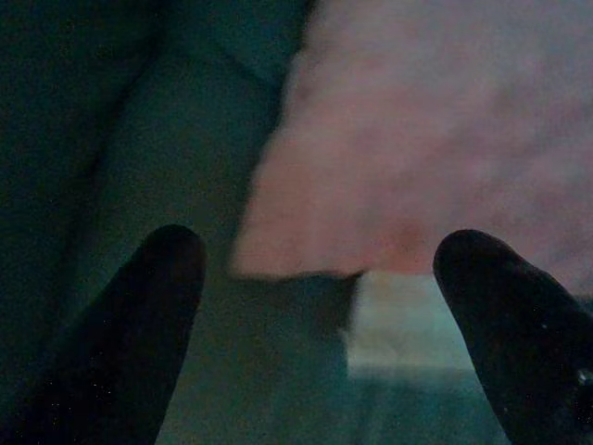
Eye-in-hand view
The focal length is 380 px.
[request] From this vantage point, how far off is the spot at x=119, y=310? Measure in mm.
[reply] Approximately 66 mm.
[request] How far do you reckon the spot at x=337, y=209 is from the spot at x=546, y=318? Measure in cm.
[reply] Roughly 11.5 cm in a straight line.
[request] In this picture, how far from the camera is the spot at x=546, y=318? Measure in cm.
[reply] Close to 6.4 cm.
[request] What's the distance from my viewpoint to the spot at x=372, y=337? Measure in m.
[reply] Roughly 0.168 m.
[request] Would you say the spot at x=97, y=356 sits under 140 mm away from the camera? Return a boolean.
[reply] True
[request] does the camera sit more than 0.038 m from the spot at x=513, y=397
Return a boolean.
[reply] True
